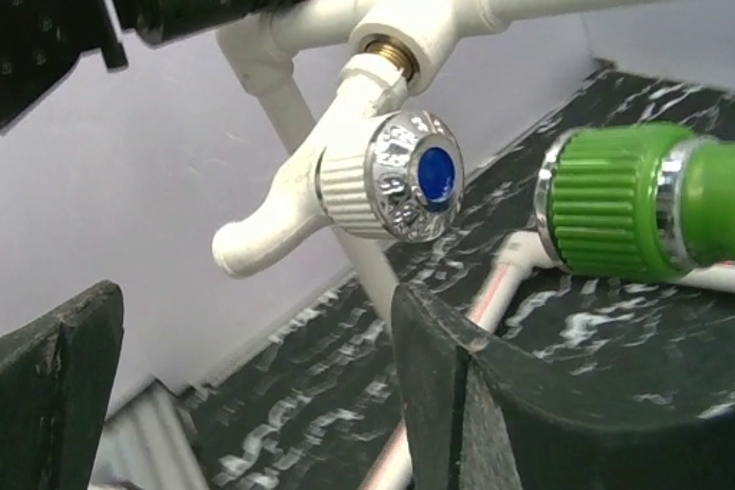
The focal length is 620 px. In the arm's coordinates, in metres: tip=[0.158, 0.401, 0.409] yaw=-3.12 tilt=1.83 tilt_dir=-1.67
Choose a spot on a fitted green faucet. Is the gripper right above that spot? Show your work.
Fitted green faucet: at (664, 201)
Spot straight below the gripper: below the picture
Error right in the picture ≈ 0.092 m
Error up in the picture ≈ -0.005 m, ignoring height (the point only appears above the landing spot because of the viewpoint)
Picture right, in the arm's axes = (cos(yaw), sin(yaw)) = (cos(-3.12), sin(-3.12)) = (-1.000, -0.022)
Picture up, in the arm's axes = (-sin(yaw), cos(yaw)) = (0.022, -1.000)
Move = error right × picture right + error up × picture up = 0.092 × (-1.000, -0.022) + (-0.005) × (0.022, -1.000) = (-0.092, 0.003) m
Target = tip + move = (0.158, 0.401) + (-0.092, 0.003) = (0.066, 0.404) m
Distance to move = √((-0.092)² + 0.003²) = 0.092 m
Lined up (within 0.02 m)? 0.092 ≥ 0.02, so no
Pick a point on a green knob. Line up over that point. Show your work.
Green knob: at (605, 199)
Spot straight below the gripper: below the picture
Error right in the picture ≈ 0.082 m
Error up in the picture ≈ 0.001 m
Picture right, in the arm's axes = (cos(yaw), sin(yaw)) = (cos(-3.12), sin(-3.12)) = (-1.000, -0.022)
Picture up, in the arm's axes = (-sin(yaw), cos(yaw)) = (0.022, -1.000)
Move = error right × picture right + error up × picture up = 0.082 × (-1.000, -0.022) + 0.001 × (0.022, -1.000) = (-0.082, -0.003) m
Target = tip + move = (0.158, 0.401) + (-0.082, -0.003) = (0.076, 0.398) m
Distance to move = √((-0.082)² + (-0.003)²) = 0.082 m
Already lined up (within 0.02 m)? 0.082 ≥ 0.02, so no
